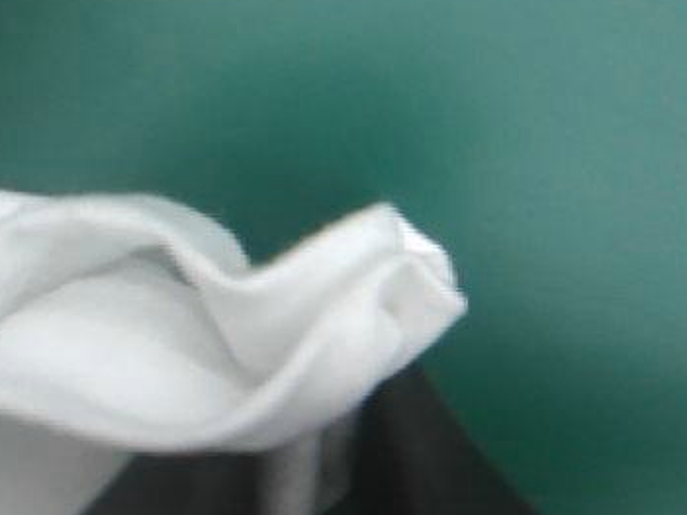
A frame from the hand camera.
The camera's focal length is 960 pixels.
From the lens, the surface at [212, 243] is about 4.5 inches away.
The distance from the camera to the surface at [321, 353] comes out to 4.0 inches.
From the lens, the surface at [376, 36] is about 4.6 inches away.
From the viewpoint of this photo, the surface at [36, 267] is 4.4 inches away.
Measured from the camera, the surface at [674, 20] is 4.6 inches away.
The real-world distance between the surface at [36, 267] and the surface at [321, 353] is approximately 1.4 inches.
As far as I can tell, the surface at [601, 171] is 4.7 inches from the camera.
